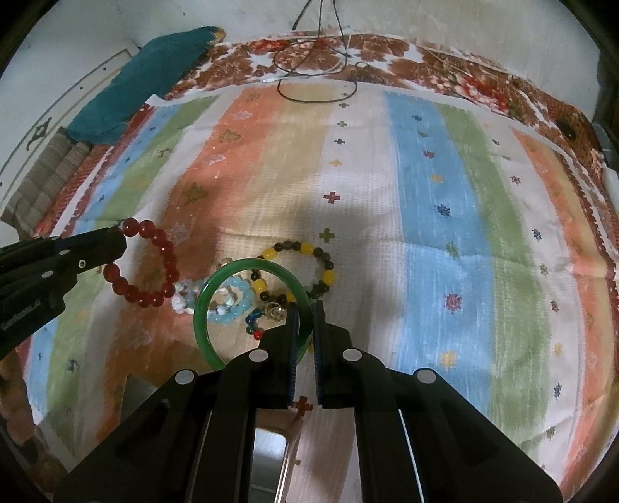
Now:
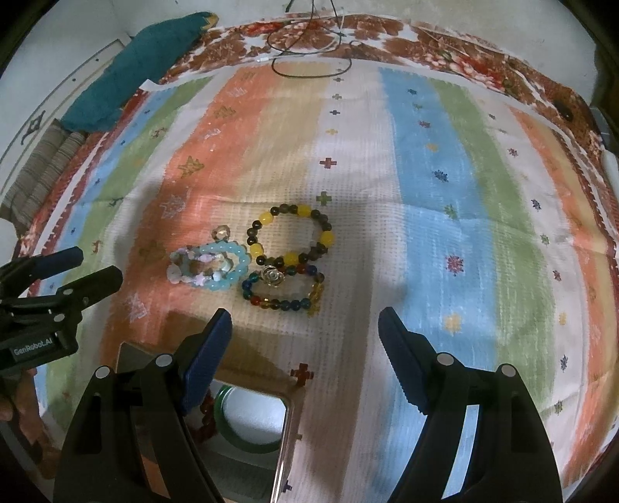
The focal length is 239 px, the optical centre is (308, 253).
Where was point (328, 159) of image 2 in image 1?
[332, 193]
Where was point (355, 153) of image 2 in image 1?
[359, 187]
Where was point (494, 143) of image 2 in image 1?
[498, 171]
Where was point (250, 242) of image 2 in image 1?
[253, 277]
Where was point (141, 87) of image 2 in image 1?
[147, 102]
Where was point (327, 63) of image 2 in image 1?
[333, 86]
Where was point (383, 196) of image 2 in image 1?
[385, 235]
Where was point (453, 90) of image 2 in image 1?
[458, 115]
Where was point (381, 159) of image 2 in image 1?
[384, 192]
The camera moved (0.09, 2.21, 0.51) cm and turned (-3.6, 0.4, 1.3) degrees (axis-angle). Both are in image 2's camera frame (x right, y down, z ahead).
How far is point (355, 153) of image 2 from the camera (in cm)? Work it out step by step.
In image 1: (359, 187)
Lens distortion: too large to triangulate
Depth ~ 27.0 cm
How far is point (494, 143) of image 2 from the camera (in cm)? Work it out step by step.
In image 1: (498, 171)
Lens distortion: too large to triangulate
Depth ~ 27.8 cm
